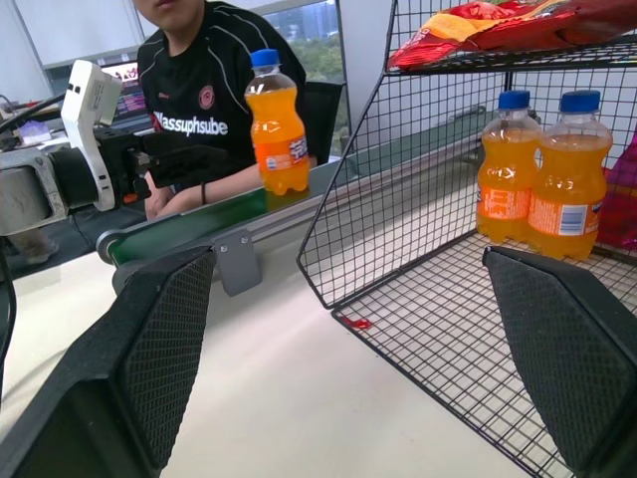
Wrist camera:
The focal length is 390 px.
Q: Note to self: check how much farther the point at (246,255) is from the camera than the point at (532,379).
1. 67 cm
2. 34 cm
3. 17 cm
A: 2
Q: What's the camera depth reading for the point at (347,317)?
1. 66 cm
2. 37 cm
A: 2
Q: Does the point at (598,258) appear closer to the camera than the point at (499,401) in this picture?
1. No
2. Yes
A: 1
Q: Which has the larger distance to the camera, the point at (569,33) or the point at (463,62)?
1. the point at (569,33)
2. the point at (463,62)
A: 2
